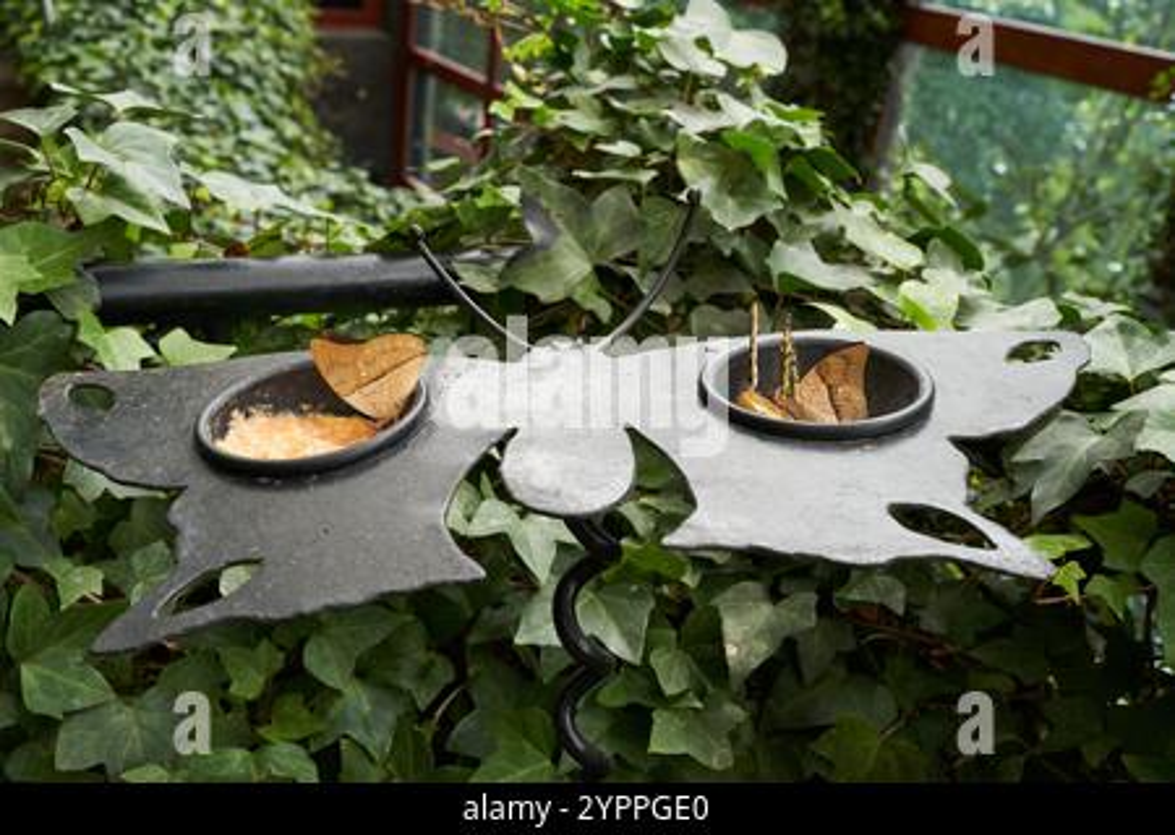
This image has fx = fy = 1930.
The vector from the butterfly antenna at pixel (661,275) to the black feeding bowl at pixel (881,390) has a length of 9 inches.
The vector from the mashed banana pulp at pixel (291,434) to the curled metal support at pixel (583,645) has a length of 8 inches.
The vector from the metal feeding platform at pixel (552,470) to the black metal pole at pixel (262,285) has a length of 13 inches.
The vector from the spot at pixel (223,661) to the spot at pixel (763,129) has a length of 19 inches.
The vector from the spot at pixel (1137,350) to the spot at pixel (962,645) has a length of 8 inches.
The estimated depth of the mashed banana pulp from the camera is 36 inches.
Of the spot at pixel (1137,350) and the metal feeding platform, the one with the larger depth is the spot at pixel (1137,350).
